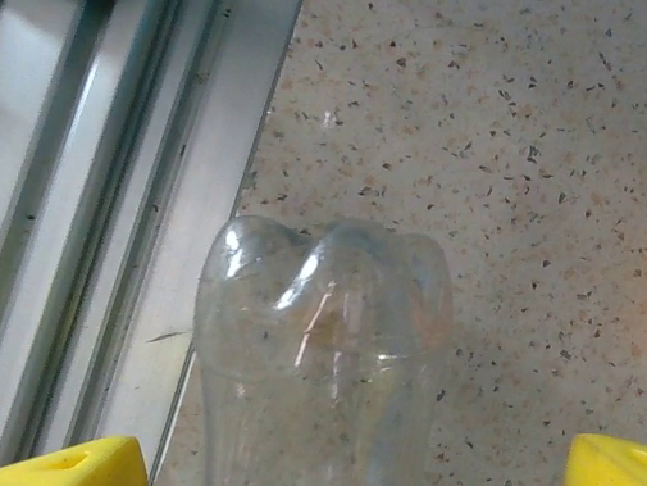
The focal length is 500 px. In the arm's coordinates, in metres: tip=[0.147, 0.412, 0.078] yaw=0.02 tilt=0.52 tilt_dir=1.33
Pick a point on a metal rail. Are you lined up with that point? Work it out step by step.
Metal rail: at (64, 154)
Where the gripper would land: (323, 394)
Gap right in the picture ≈ -0.079 m
Gap up in the picture ≈ 0.075 m
Picture right, in the arm's axes = (cos(yaw), sin(yaw)) = (cos(0.02), sin(0.02)) = (1.000, 0.020)
Picture up, in the arm's axes = (-sin(yaw), cos(yaw)) = (-0.020, 1.000)
Move = gap right × picture right + gap up × picture up = -0.079 × (1.000, 0.020) + 0.075 × (-0.020, 1.000) = (-0.081, 0.073) m
Goal = tip + move = (0.147, 0.412) + (-0.081, 0.073) = (0.066, 0.485) m
Distance to move = √((-0.081)² + 0.073²) = 0.109 m
Lined up (within 0.02 m)? 0.109 ≥ 0.02, so no
